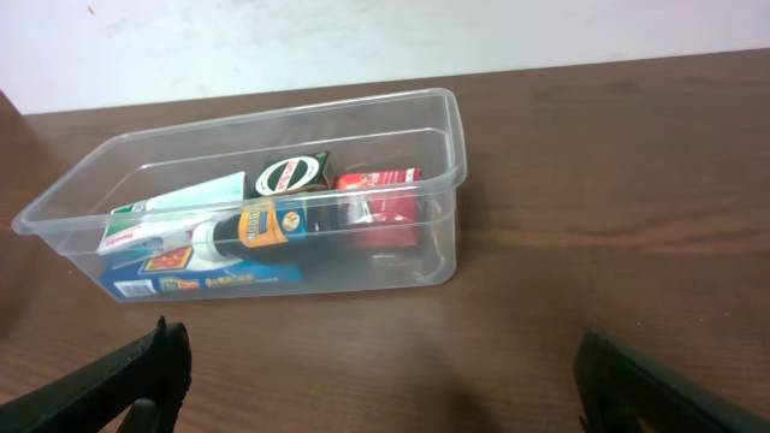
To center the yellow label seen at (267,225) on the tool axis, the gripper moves 2.9 inches to the left and 1.5 inches down.
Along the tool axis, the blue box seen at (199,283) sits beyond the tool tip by 6.9 inches.
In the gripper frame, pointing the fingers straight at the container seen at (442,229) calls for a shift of 1.4 inches to the right and 1.4 inches down.
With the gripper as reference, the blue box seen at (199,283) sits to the left.
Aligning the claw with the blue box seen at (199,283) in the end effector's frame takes 5.5 inches to the left and 3.9 inches down.
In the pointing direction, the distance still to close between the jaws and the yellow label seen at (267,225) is 6.0 inches.
